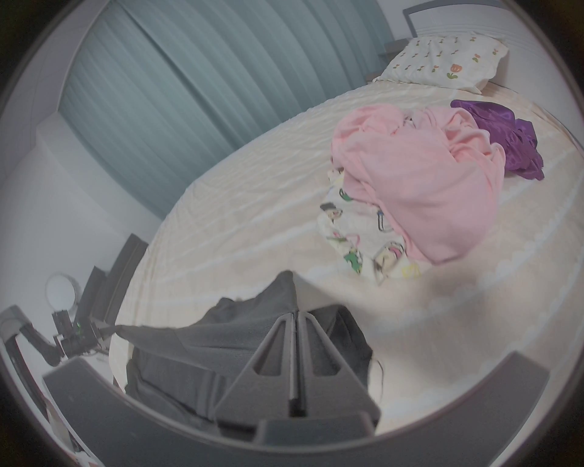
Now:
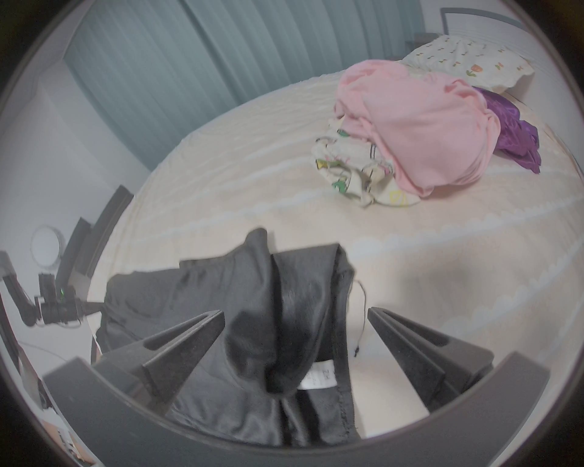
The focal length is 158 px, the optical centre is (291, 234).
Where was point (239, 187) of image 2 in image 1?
[251, 258]
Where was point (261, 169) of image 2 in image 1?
[270, 237]
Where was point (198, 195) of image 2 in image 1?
[212, 263]
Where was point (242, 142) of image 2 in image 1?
[246, 200]
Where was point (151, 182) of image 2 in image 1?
[161, 236]
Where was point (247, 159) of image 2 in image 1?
[254, 222]
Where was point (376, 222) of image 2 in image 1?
[391, 298]
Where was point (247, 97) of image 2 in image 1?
[242, 140]
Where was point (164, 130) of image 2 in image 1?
[168, 178]
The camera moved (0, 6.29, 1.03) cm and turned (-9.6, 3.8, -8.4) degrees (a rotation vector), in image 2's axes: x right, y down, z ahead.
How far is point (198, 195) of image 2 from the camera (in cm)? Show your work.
Match in image 1: (212, 263)
Lens distortion: too large to triangulate
Depth ≈ 29.3 cm
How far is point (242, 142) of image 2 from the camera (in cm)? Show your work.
Match in image 1: (246, 200)
Lens distortion: too large to triangulate
Depth ≈ 36.2 cm
